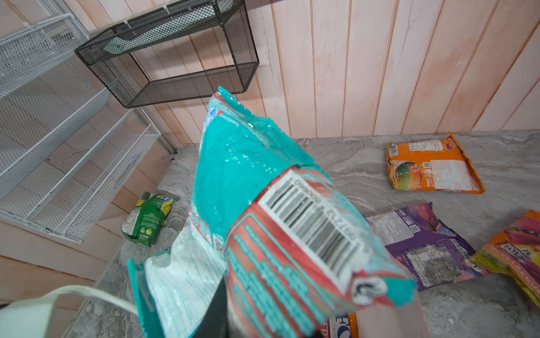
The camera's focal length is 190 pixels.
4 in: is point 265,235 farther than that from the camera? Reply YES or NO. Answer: NO
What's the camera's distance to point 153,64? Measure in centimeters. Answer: 53.2 cm
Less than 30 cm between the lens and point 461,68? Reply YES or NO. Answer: NO
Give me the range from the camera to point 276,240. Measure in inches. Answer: 2.5 in
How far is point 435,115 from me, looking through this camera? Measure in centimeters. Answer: 44.3 cm
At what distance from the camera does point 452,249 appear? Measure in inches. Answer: 12.2 in
